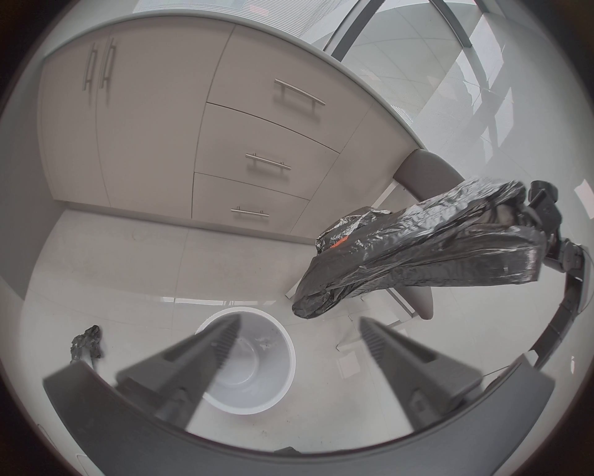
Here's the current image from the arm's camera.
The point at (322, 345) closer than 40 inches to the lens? Yes.
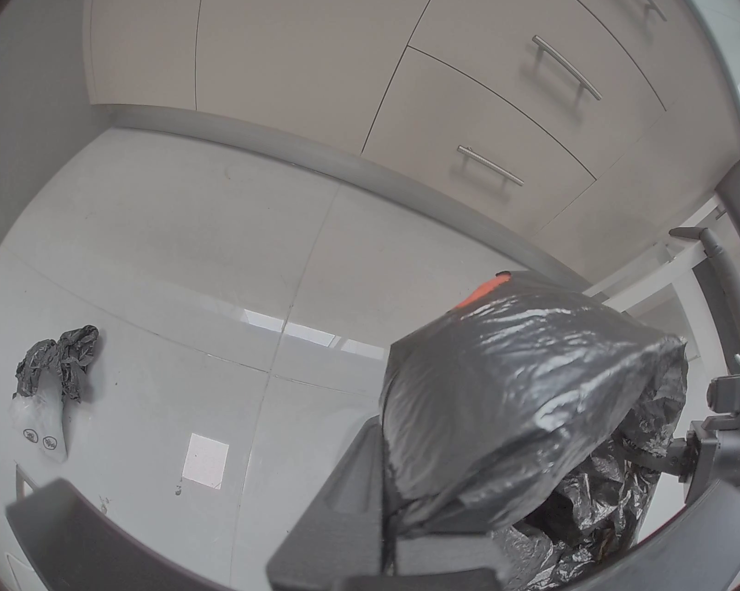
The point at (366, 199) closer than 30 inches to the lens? Yes.
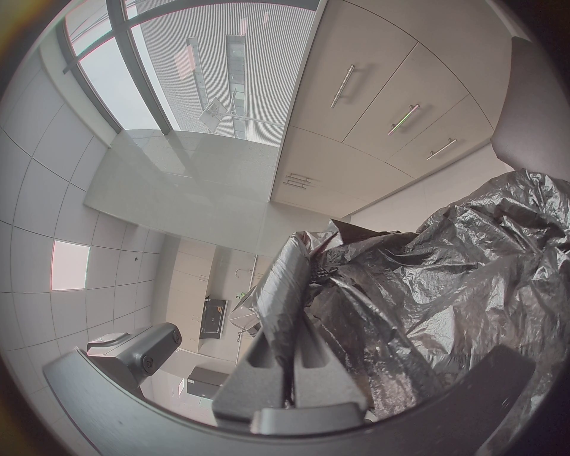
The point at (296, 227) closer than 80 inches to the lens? Yes.
